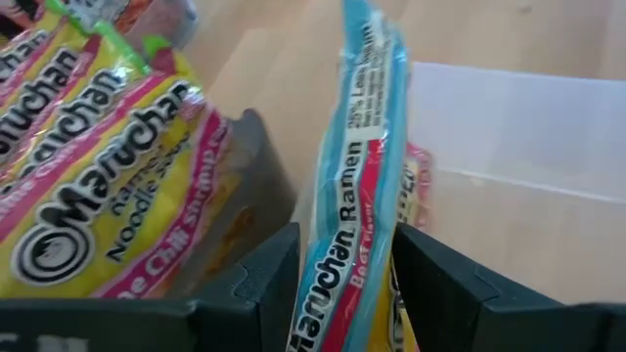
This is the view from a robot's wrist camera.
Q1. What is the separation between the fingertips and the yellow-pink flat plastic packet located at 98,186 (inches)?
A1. Approx. 3.8 in.

